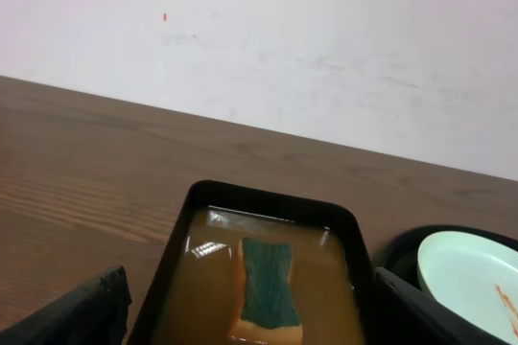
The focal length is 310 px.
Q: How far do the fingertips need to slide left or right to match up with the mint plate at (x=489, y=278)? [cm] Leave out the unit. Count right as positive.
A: 27.3
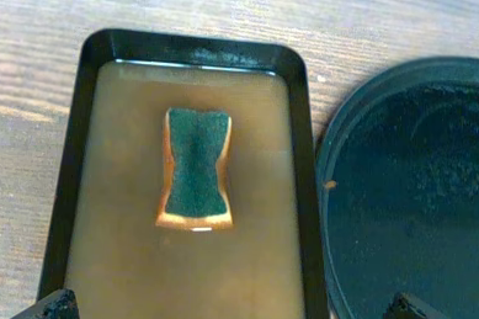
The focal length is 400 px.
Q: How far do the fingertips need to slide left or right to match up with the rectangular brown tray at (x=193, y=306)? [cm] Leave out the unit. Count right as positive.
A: -2.8
